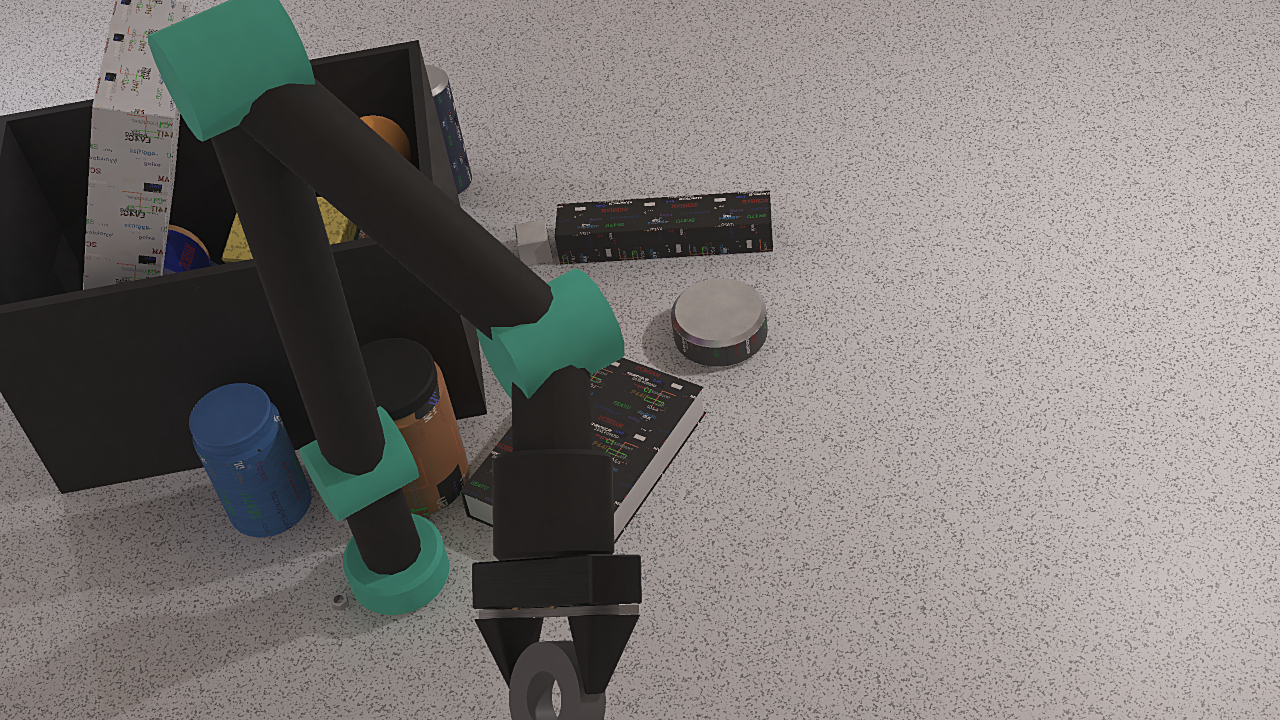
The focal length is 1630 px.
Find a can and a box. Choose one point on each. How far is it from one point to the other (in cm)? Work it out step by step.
Can: at (719, 322), depth ≈ 143.7 cm
Box: at (664, 227), depth ≈ 152.3 cm
Gap across the image ≈ 10.2 cm
Depth gap = 152.3 − 143.7 = 8.6 cm
Distance = √(gap across the image² + depth gap²) = √(10.2² + 8.6²) = 13.3 cm
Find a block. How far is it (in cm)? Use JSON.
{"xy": [533, 242], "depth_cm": 154.2}
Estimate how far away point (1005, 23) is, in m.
1.738
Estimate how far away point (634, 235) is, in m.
1.529
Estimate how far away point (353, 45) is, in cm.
183.8
